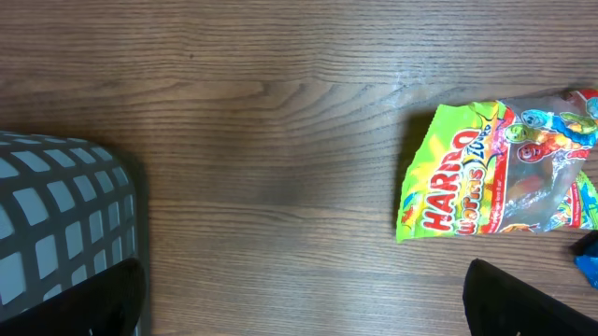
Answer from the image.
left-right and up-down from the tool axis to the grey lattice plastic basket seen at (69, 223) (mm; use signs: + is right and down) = [-150, 46]
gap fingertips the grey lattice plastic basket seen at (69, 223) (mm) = 180
